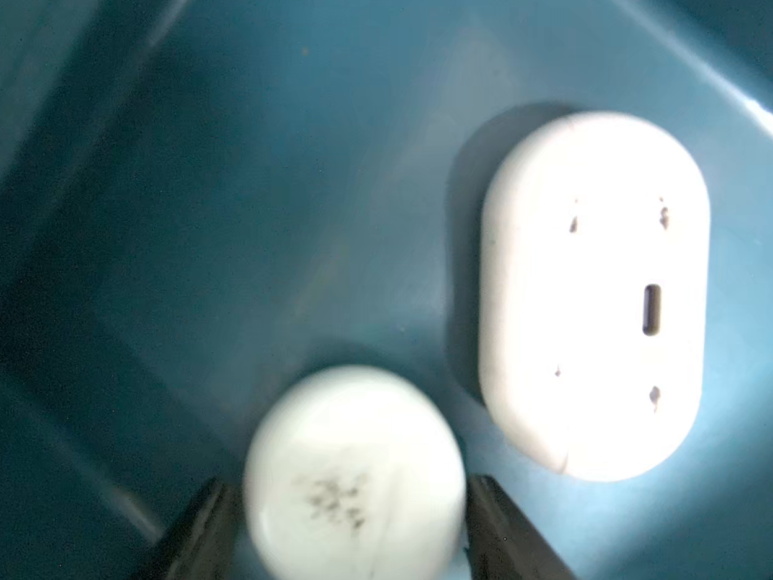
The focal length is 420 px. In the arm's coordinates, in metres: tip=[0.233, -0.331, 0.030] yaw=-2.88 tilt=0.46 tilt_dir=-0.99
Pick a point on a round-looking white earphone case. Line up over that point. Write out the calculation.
Round-looking white earphone case: at (354, 486)
Spot straight below the gripper: (349, 493)
Gap right in the image ≈ 0.003 m
Gap up in the image ≈ 0.007 m
Image right, in the arm's axes = (cos(yaw), sin(yaw)) = (cos(-2.88), sin(-2.88)) = (-0.966, -0.259)
Image up, in the arm's axes = (-sin(yaw), cos(yaw)) = (0.259, -0.966)
Move = gap right × image right + gap up × image up = 0.003 × (-0.966, -0.259) + 0.007 × (0.259, -0.966) = (-0.001, -0.008) m
New position = tip + move = (0.233, -0.331) + (-0.001, -0.008) = (0.232, -0.339) m
Length of the move = √((-0.001)² + (-0.008)²) = 0.008 m
Lined up to begin with (within 0.02 m)? 0.008 < 0.02, so yes
